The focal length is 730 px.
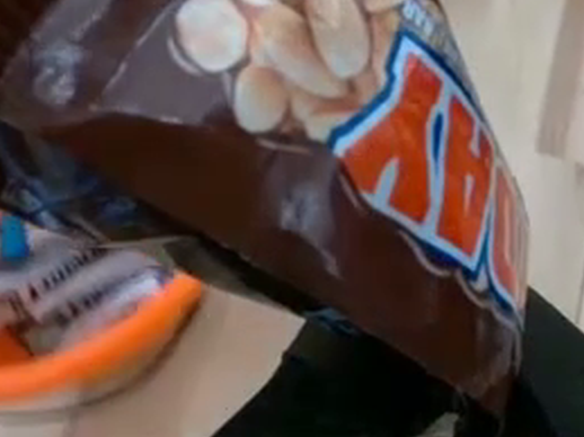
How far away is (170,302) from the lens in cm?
24.1

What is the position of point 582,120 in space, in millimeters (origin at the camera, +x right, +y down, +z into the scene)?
(175, -59, 422)

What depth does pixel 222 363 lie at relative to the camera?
0.369 m

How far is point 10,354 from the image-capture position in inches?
13.29

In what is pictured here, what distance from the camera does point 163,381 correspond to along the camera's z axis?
36.5 centimetres

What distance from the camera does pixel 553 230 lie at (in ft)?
1.302

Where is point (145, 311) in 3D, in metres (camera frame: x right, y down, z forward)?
(-0.046, 0.029, 0.239)

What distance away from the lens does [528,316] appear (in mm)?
86

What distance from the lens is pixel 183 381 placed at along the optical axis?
365 mm

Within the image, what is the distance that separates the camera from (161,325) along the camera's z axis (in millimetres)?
240

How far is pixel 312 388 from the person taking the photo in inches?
2.79

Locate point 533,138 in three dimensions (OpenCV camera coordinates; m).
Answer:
(0.142, -0.047, 0.416)
